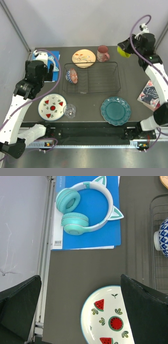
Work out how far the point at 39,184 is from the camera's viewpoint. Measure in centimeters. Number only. 57.1
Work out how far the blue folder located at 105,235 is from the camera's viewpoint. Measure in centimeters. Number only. 45.0
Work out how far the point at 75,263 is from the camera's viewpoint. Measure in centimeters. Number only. 47.1
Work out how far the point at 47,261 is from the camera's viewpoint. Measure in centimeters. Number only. 51.5
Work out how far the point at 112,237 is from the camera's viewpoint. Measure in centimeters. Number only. 44.3
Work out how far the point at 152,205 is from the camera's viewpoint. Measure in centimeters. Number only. 42.8
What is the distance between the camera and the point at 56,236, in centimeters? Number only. 49.6
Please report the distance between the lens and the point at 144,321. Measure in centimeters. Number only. 9.3
